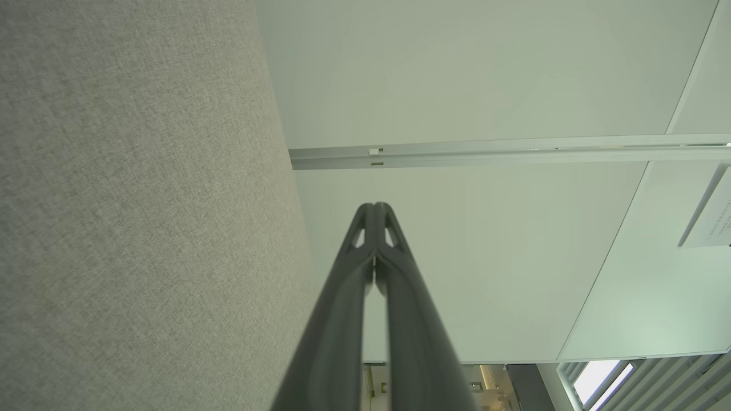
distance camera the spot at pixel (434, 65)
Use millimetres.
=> Approximately 620 millimetres.
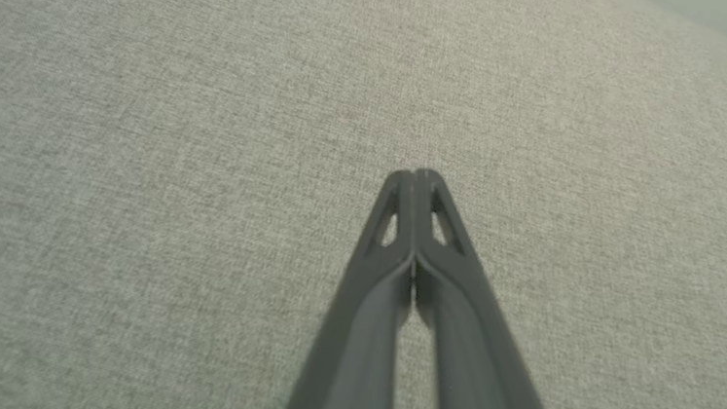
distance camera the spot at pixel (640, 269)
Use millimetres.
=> Approximately 180 millimetres.
